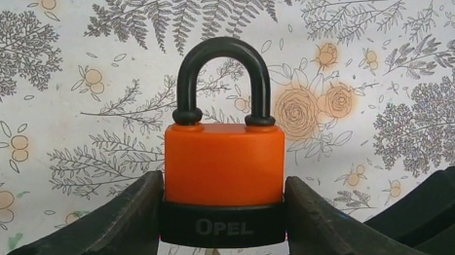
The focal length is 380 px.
Q1. To pick up the padlock, how wide is it across in centimeters? Round it.
A1. about 4 cm

Q2. Checking: how far is the padlock from my camera right now in centimeters? Round it.
A2. about 13 cm

Q3. How long would the padlock be if I held it up to a ruler in centimeters? Round it.
A3. about 7 cm

